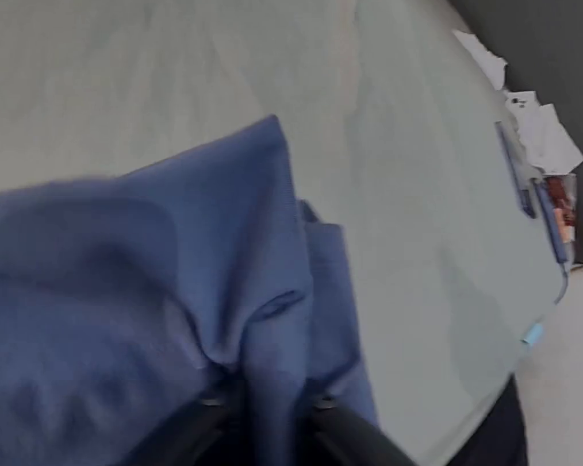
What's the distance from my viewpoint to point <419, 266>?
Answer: 23.5 cm.
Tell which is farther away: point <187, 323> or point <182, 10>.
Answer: Point <182, 10>.
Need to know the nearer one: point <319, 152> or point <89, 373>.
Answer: Point <89, 373>.
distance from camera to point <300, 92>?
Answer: 22.7 cm.
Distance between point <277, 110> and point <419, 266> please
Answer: 15.2 cm.
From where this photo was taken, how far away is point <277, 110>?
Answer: 20.9 cm.
